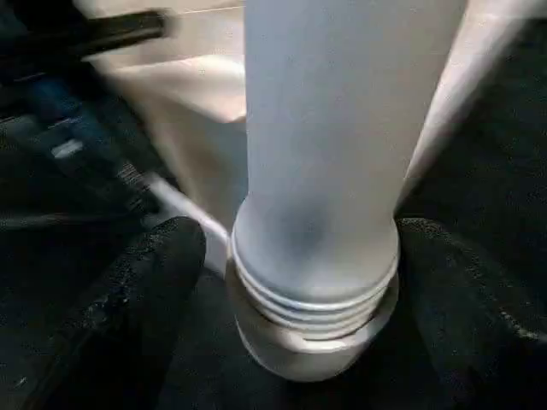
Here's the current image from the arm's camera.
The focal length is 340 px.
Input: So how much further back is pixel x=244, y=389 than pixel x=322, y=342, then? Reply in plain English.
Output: It's 6.7 cm farther away.
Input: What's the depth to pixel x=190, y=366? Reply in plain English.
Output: It's roughly 16.2 cm from the lens.
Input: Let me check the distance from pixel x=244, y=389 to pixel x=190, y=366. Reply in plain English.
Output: Just about 2.8 cm.
